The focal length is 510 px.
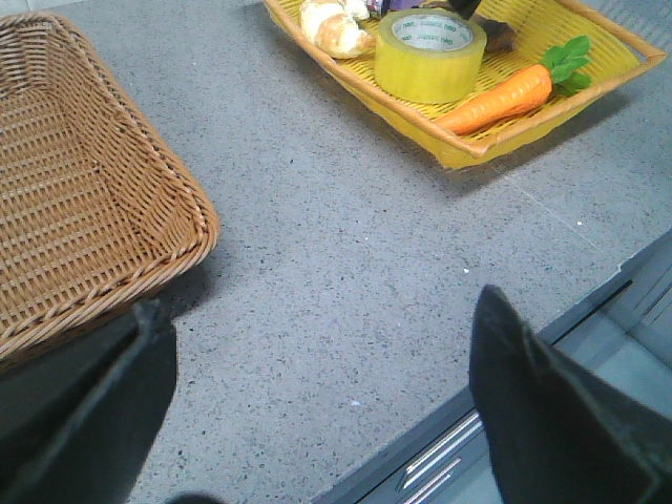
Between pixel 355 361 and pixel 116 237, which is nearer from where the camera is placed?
pixel 355 361

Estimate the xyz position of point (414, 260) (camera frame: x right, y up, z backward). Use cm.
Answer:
(6.0, -2.5, -39.7)

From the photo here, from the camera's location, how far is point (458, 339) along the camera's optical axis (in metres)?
0.354

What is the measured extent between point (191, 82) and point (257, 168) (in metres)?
0.152

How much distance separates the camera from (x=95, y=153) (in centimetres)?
42.2

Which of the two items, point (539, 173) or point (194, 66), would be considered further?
point (194, 66)

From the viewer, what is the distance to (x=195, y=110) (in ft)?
1.662

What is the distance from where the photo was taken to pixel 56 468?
0.228 feet

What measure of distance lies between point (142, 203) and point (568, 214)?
1.134 feet

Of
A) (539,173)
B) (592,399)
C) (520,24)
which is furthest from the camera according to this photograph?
(520,24)

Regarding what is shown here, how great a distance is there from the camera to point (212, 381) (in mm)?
323

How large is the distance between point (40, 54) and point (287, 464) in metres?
0.423

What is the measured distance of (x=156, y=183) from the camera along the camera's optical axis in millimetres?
365

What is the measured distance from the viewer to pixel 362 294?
0.373 metres

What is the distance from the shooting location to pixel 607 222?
439 mm

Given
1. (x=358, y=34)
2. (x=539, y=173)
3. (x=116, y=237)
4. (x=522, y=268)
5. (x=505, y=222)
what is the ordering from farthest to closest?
(x=358, y=34) > (x=539, y=173) > (x=505, y=222) > (x=522, y=268) > (x=116, y=237)

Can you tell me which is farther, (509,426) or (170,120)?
(170,120)

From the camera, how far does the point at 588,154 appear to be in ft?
1.639

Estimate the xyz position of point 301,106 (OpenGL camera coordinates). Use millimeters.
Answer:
(-36, 124, -522)

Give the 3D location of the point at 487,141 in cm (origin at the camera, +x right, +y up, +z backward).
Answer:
(12.0, 7.0, -41.0)

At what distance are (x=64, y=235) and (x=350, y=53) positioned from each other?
0.339 m

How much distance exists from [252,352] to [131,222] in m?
0.140

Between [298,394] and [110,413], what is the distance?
0.818 ft
